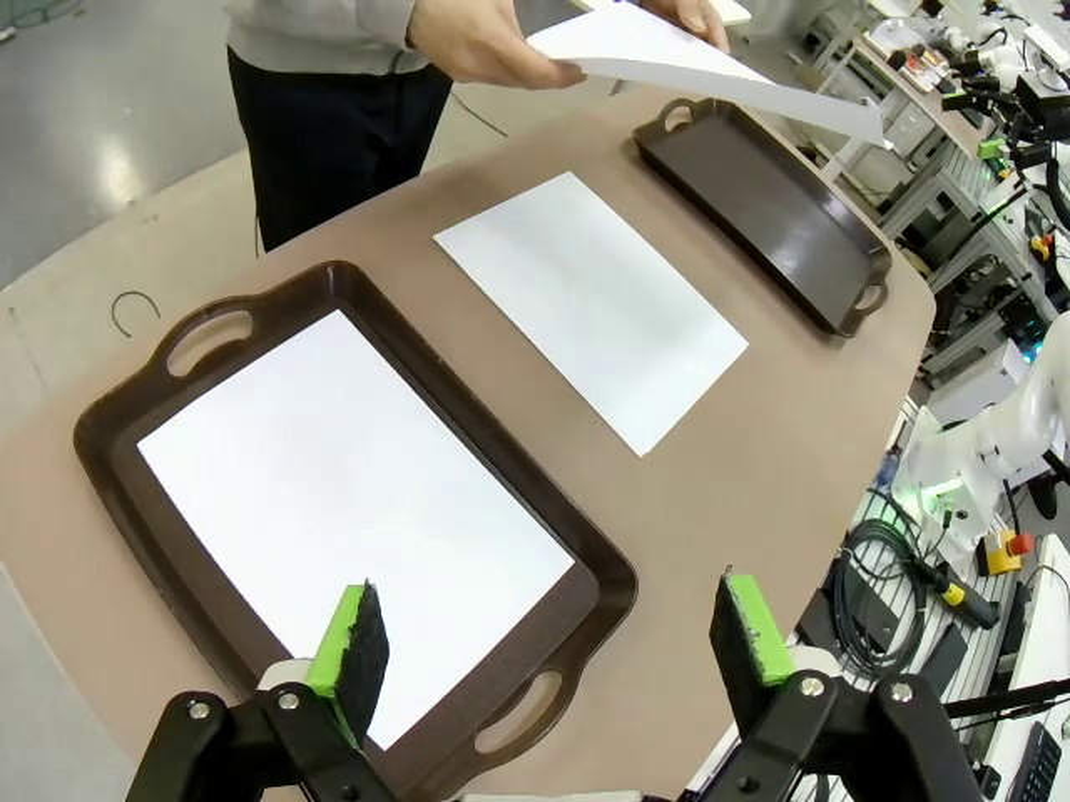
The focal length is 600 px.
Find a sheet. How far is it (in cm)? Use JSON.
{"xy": [599, 301], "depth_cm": 61.2}
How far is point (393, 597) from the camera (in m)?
0.419
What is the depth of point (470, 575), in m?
0.445
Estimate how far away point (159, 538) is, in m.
0.380
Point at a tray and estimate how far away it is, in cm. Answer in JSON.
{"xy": [437, 759], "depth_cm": 37.5}
